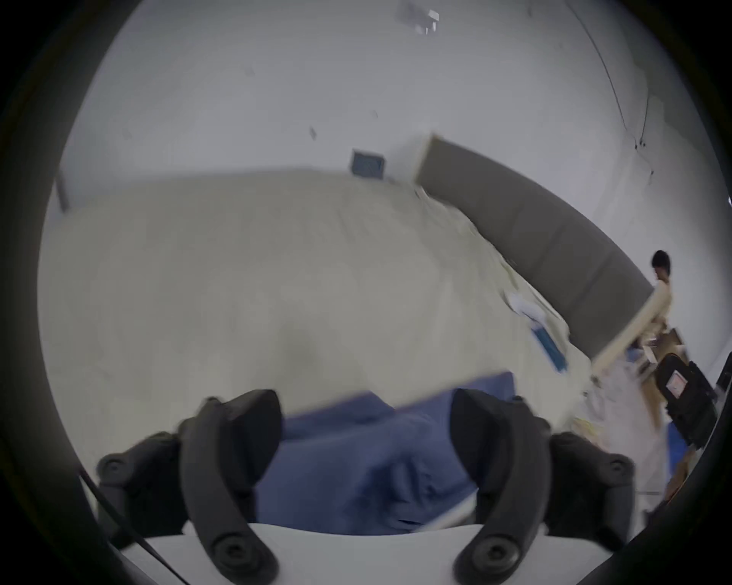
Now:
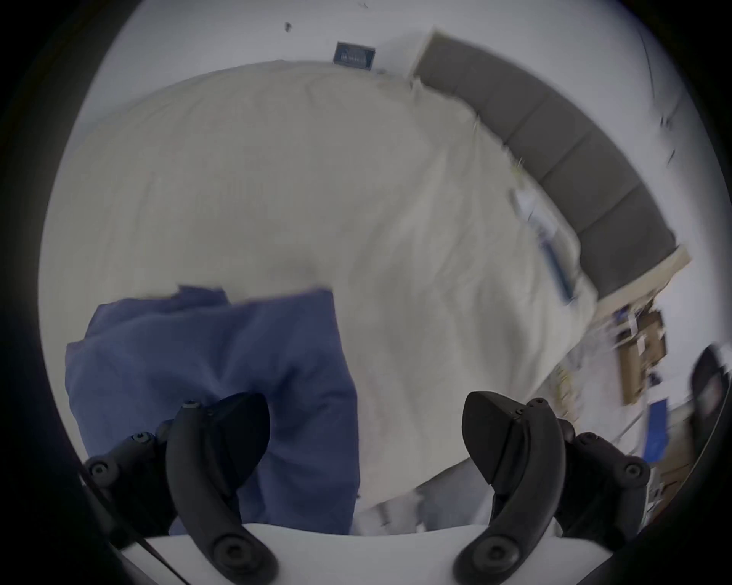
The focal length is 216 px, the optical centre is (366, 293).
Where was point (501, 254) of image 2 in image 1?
[496, 352]
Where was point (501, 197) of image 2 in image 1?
[496, 301]
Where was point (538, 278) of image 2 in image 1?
[530, 361]
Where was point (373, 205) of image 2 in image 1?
[404, 335]
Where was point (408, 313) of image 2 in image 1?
[431, 405]
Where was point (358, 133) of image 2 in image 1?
[387, 271]
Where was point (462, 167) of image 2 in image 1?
[463, 284]
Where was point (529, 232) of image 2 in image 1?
[520, 325]
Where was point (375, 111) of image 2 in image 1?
[395, 243]
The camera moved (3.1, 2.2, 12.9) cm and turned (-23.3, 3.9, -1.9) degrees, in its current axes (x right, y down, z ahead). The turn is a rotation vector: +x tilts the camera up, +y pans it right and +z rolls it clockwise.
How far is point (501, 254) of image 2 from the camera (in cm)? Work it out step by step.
Match in image 1: (496, 352)
Lens distortion: too large to triangulate
Estimated depth ≈ 27.4 cm
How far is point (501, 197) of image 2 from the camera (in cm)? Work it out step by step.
Match in image 1: (496, 301)
Lens distortion: too large to triangulate
Estimated depth ≈ 34.4 cm
